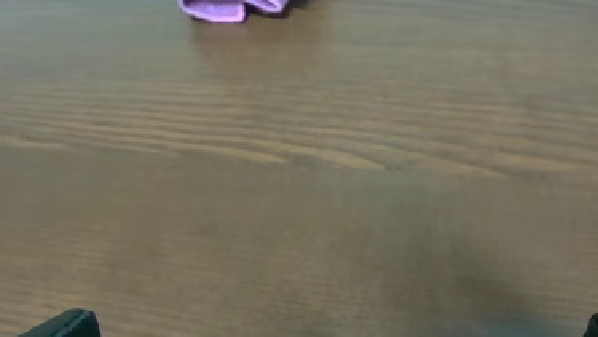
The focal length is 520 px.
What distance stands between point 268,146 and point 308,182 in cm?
4.6

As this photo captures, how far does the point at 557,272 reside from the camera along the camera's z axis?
256 millimetres

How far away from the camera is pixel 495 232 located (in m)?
0.277

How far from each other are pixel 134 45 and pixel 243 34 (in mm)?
98

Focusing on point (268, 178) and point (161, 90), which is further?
point (161, 90)

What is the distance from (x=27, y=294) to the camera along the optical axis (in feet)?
0.948

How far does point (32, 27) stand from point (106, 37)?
0.288ft

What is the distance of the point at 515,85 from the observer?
367 mm

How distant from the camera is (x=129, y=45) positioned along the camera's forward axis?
47.2 centimetres

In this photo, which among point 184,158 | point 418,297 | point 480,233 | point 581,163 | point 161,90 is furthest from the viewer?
point 161,90

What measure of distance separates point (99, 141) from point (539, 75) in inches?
12.75

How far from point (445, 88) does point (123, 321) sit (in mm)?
260

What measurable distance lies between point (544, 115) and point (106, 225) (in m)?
0.290

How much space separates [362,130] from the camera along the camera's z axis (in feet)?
1.155

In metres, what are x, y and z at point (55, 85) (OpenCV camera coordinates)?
(-0.199, -0.068, 0.437)

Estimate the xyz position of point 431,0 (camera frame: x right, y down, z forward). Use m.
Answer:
(0.124, -0.156, 0.471)

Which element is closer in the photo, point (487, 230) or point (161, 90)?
point (487, 230)

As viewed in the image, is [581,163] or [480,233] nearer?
[480,233]

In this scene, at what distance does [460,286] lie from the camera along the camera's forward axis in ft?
0.844

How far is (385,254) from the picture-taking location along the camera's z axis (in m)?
0.277

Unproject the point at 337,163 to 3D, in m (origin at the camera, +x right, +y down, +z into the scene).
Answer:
(0.025, -0.003, 0.332)

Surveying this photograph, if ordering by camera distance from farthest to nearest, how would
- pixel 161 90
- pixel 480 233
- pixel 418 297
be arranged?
pixel 161 90
pixel 480 233
pixel 418 297

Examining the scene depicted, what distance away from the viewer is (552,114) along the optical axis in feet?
1.113
